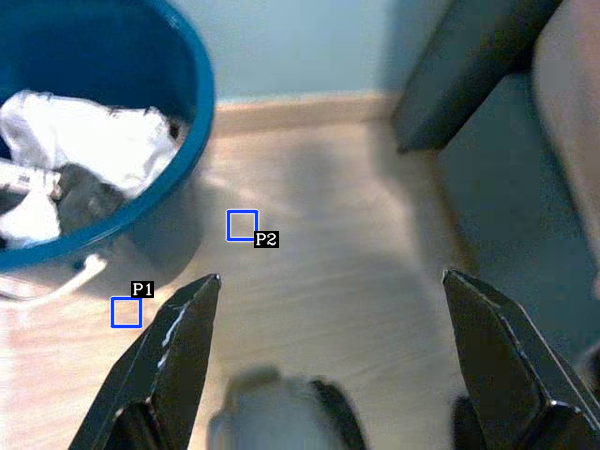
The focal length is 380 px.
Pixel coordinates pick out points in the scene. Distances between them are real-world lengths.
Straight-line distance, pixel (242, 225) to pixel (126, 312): 210 mm.
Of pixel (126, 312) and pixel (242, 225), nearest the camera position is pixel (126, 312).
